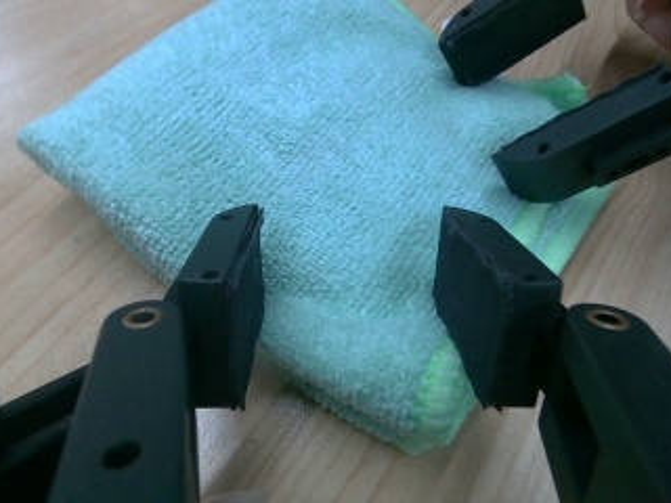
Relative to the camera, pixel (126, 51) is deeper than pixel (500, 340) by 8.9 cm.
Seen from the camera, pixel (250, 334) lies at a depth of 8.3 cm.
Pixel (217, 210) sits 10.1 cm from the camera.
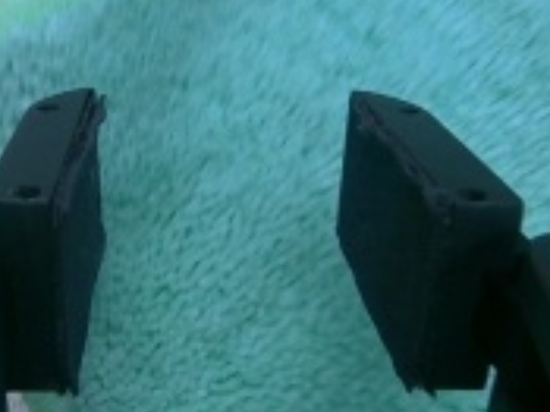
Relative to the camera, pixel (249, 281) is deeper than pixel (20, 243) by 3.0 cm.
Seen from the camera, pixel (315, 400) lies at a depth of 9.8 cm.
Pixel (397, 1) sits 13.9 cm from the camera.
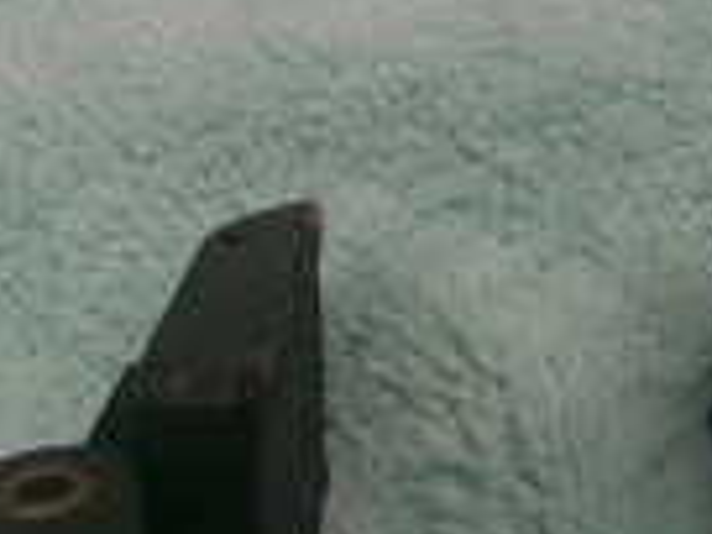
Relative to the camera, pixel (620, 39) is deeper than pixel (180, 405) by 4.8 cm.
Seen from the camera, pixel (515, 238) lies at a depth of 10.4 cm.
Pixel (421, 327) sits 9.9 cm from the camera.
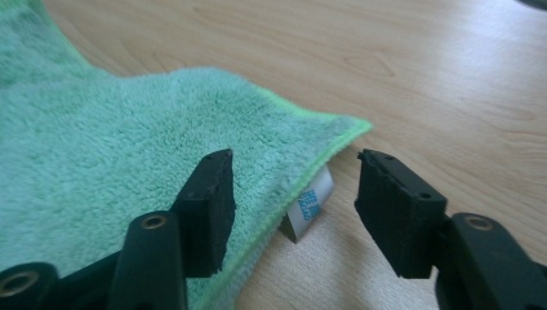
Relative to the camera, pixel (508, 39) is deeper than pixel (272, 237) by 7.4 cm.
Seen from the camera, pixel (372, 133) lies at a depth of 14.7 cm.
Pixel (289, 295) sits 10.9 cm from the camera.
